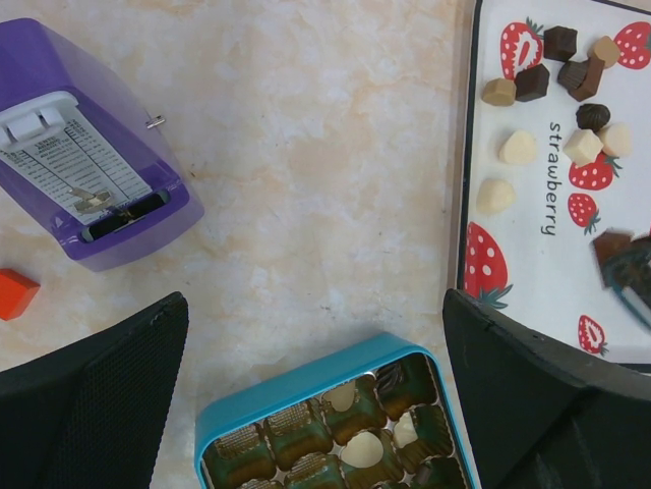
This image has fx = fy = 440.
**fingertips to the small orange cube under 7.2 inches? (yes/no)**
No

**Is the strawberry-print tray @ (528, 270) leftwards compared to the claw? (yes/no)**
No

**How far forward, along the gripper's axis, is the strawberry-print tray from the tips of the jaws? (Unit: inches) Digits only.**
6.4

